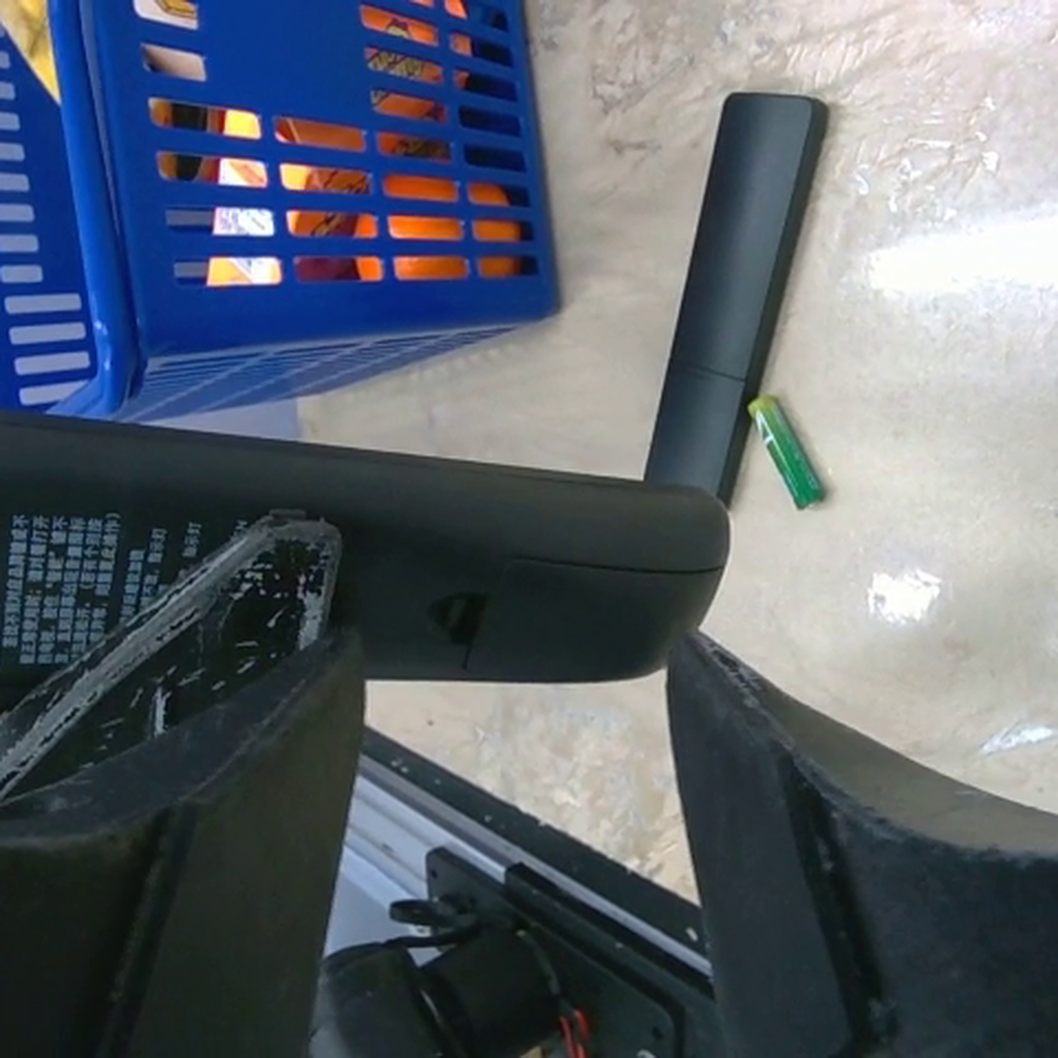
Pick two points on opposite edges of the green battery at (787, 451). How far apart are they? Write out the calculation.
Physical span ≈ 4.3 cm
Opposite edges: (759, 397), (814, 503)
Span in pixels = √((814 - 759)² + (503 - 397)²) = 119 px
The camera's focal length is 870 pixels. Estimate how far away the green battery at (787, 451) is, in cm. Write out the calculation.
Distance = focal length · physical span / span in pixels = 870 · 4.3 / 119 = 31.4 cm
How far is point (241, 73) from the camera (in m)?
0.283
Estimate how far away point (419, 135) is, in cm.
33.5
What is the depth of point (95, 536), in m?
0.124
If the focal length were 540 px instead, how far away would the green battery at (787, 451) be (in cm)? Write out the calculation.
Distance = focal length · physical span / span in pixels = 540 · 4.3 / 119 = 19.5 cm
